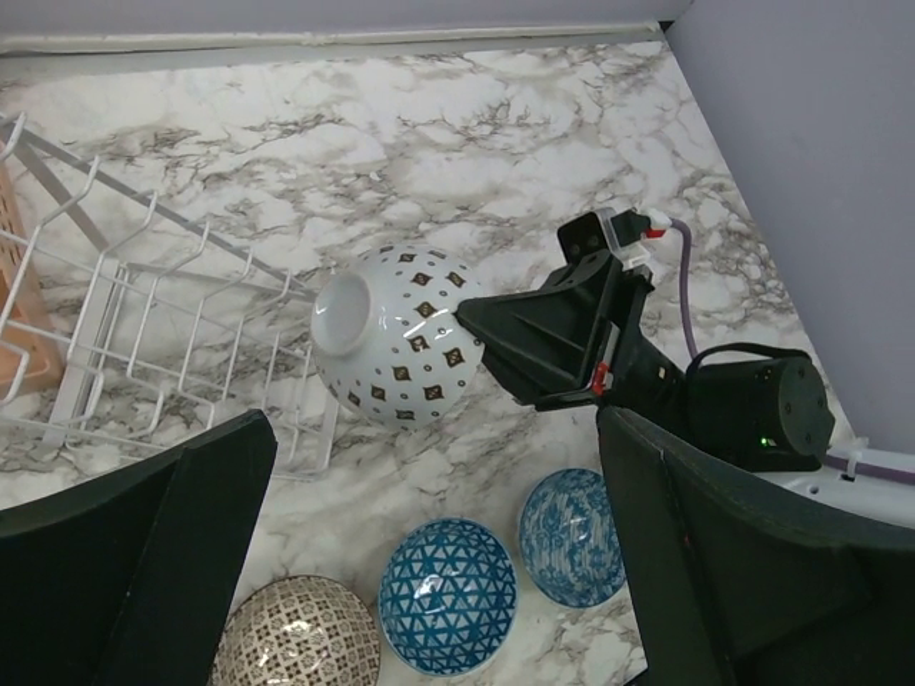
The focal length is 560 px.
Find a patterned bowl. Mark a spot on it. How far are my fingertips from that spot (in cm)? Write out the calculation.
Where the fingertips would meet: pixel (435, 420), depth ≈ 14.9 cm
Patterned bowl: pixel (449, 582), depth ≈ 42.7 cm
Ahead = object depth - fingertip depth = 42.7 - 14.9 = 27.8 cm
Right of the fingertips ≈ -0.3 cm
Down from the fingertips ≈ 15.9 cm
Straight-line distance = √(ahead² + right² + down²) = √(27.8² + (-0.3)² + 15.9²) = 32.0 cm
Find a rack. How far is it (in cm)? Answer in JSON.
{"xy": [176, 332], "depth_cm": 47.4}
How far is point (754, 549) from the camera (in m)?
0.068
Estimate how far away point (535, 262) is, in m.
0.625
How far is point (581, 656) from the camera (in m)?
0.523
